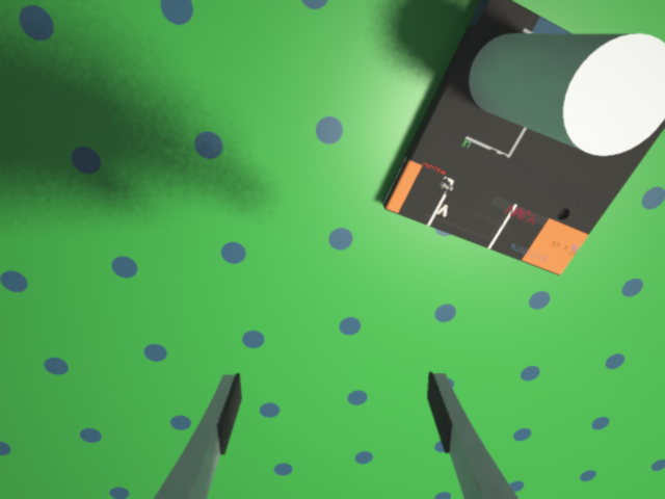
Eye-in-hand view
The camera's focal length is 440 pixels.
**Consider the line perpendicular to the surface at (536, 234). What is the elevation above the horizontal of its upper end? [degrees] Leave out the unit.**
90

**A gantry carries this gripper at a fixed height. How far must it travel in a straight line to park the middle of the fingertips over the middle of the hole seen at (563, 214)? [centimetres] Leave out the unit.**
11

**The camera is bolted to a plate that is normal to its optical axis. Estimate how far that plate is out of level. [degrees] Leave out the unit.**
27

